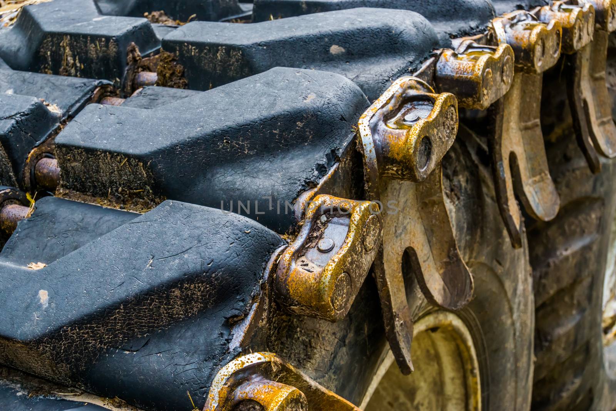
As the crow flies, the curved metal claw located at x=411, y=207 to the black rubber tread block located at x=218, y=144 is 25 cm.
The black rubber tread block located at x=218, y=144 lies at roughly 109 cm from the camera.
The distance between the lens and the curved metal claw located at x=411, y=207 is 120 cm.
